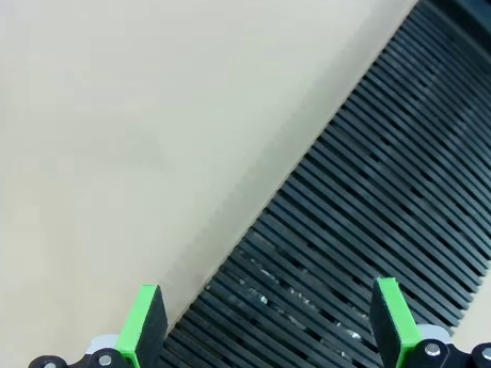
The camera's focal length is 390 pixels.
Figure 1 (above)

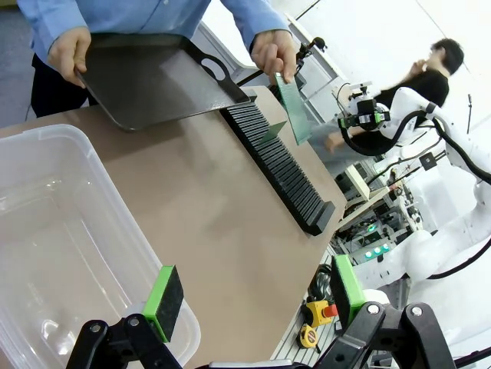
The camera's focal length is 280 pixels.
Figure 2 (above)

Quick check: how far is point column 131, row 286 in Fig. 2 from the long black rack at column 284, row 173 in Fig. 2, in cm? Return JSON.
{"value_cm": 55.7}
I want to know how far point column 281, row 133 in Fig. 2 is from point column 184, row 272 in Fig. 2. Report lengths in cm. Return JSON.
{"value_cm": 65.7}
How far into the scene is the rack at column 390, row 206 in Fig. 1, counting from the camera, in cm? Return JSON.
{"value_cm": 26.3}
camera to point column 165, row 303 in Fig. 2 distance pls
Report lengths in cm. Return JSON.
{"value_cm": 11.2}
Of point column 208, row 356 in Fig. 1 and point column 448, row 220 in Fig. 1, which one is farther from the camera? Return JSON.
{"value": "point column 448, row 220 in Fig. 1"}
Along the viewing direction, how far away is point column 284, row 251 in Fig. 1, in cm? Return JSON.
{"value_cm": 24.9}
